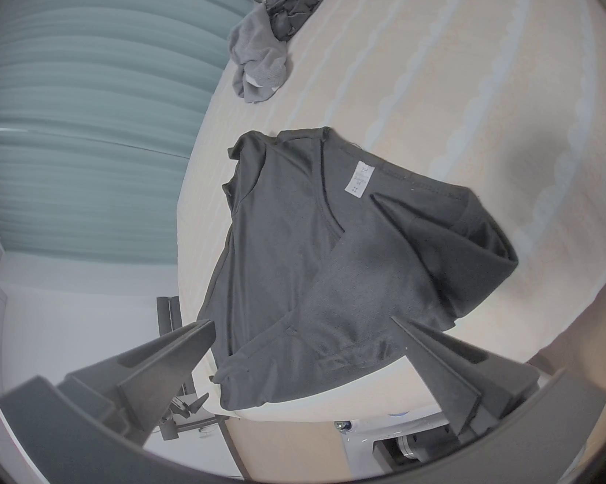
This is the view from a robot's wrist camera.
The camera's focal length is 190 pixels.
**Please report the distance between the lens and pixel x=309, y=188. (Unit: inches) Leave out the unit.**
8.7

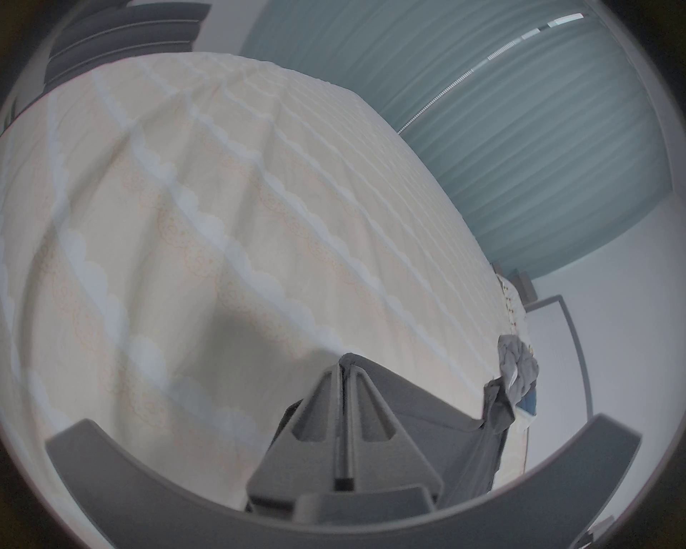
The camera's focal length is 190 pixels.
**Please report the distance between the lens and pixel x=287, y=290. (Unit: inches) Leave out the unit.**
5.0

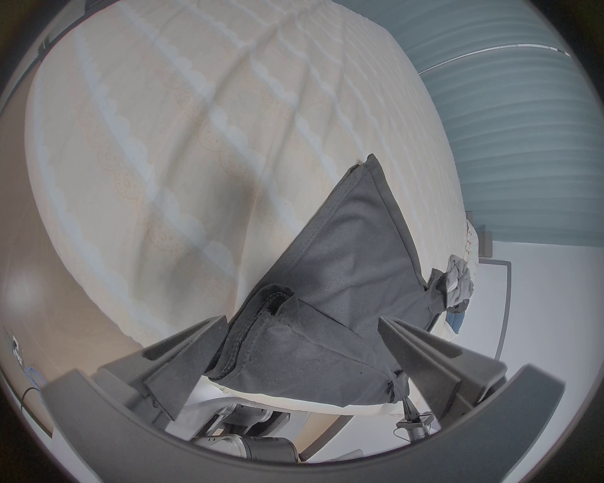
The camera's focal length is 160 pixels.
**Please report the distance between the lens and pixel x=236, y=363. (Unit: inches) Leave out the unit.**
4.3

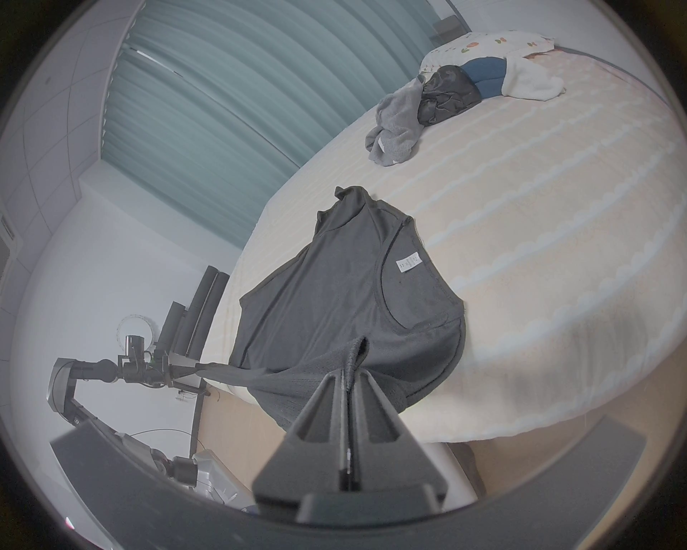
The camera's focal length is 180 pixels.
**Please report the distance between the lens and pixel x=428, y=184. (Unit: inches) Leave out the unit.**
11.3

